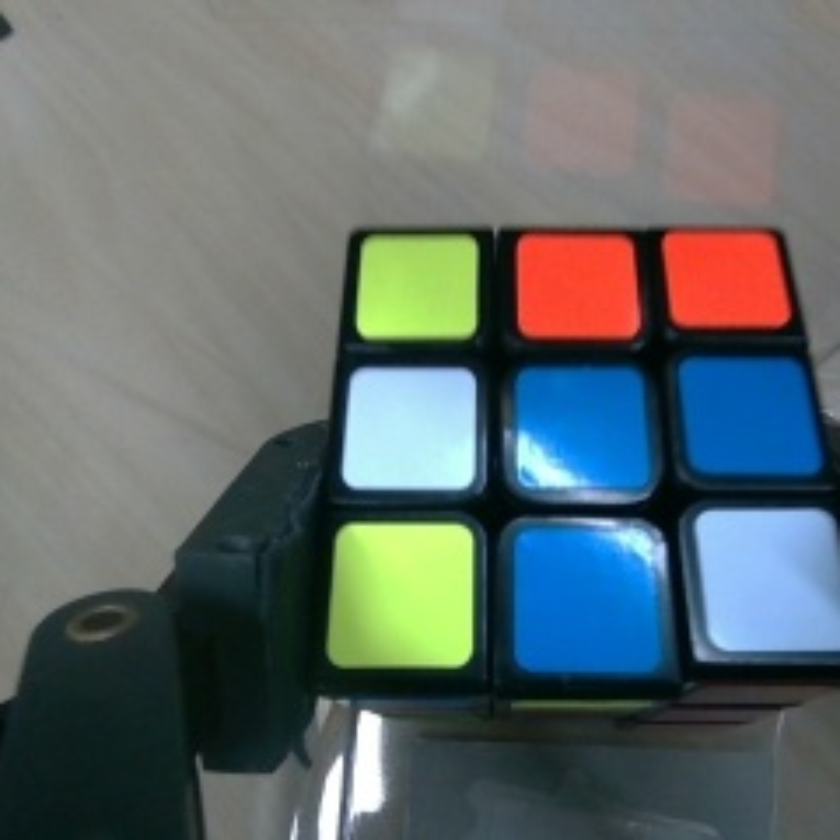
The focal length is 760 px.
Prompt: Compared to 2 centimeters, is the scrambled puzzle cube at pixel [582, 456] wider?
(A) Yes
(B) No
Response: A

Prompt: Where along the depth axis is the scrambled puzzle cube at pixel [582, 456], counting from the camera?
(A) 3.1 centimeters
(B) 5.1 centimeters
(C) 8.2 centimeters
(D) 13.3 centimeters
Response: C

